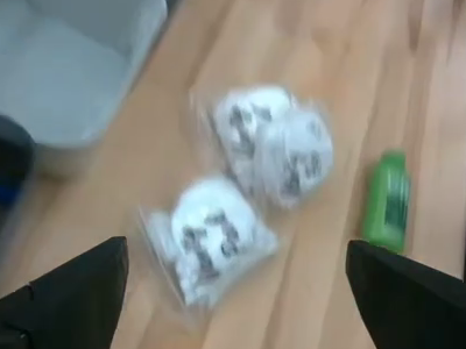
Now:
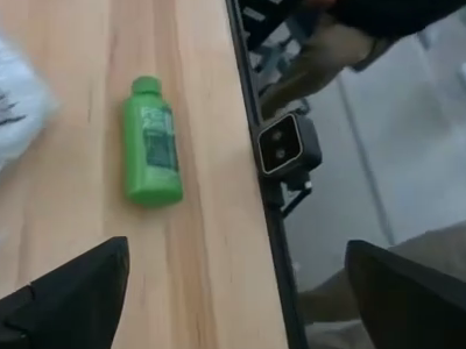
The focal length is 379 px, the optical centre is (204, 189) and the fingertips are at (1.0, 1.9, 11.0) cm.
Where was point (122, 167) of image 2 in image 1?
[360, 219]
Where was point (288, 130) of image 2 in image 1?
out of view
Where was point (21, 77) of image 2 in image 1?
[327, 148]
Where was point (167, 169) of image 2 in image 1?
[396, 228]
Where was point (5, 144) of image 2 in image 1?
[308, 188]
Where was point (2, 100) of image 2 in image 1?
[317, 162]
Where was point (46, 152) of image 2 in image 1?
[318, 196]
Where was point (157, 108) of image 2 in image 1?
[400, 180]
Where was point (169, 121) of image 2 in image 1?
[407, 192]
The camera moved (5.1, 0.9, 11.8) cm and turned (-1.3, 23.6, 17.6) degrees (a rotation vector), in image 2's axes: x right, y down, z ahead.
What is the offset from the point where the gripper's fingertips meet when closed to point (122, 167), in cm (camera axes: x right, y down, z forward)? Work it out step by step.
Match in image 1: (360, 219)
Lens distortion: small
Without the rotation = (360, 219) rotated by (1.3, -23.6, -17.6) degrees = (198, 186)
Shift in x = 198 − 122 = 76 px
Pixels from centre = 198 − 204 = -6 px
Depth = (focal length × move right − pixels from centre × move ahead) ÷ shift = (379 × 5.1 − (-6) × 11.8) ÷ 76 = (1932.9 − (-70.8)) ÷ 76 = 2003.7 ÷ 76 = 26.4 cm
Right of the camera = (x − centre x) × depth ÷ focal length = (122 − 204) × 26.4 ÷ 379 = -5.7 cm
Down from the camera = (y − centre y) × depth ÷ focal length = (167 − 189) × 26.4 ÷ 379 = -1.5 cm
From the fingertips = (right, down, depth) − fingertips = (-5.7, -1.5, 26.4) − (1.0, 1.9, 11.0) = (-6.7, -3.4, 15.4) cm
If I closed now, would that point be between the fingertips? no
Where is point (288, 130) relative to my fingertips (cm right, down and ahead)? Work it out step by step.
Match in image 1: out of view, so can't triangulate
Depth ≈ 31.6 cm
Right of the camera = (x − centre x) × depth ÷ focal length = (288 − 204) × 31.6 ÷ 379 = 7.0 cm
Down from the camera = (y − centre y) × depth ÷ focal length = (130 − 189) × 31.6 ÷ 379 = -4.9 cm
From the fingertips = (right, down, depth) − fingertips = (7.0, -4.9, 31.6) − (1.0, 1.9, 11.0) = (6.0, -6.8, 20.6) cm
If I closed now, would that point be between the fingertips? no
